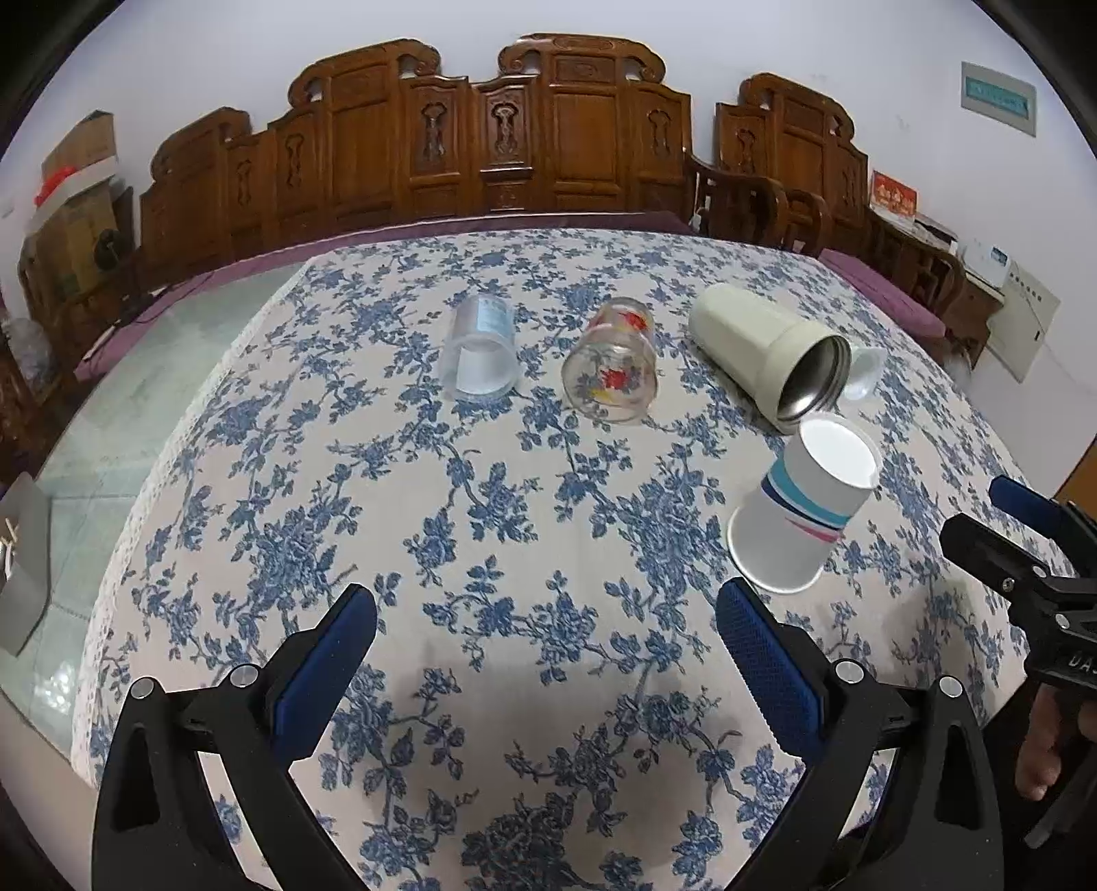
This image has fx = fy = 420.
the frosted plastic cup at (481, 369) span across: 2.0 inches
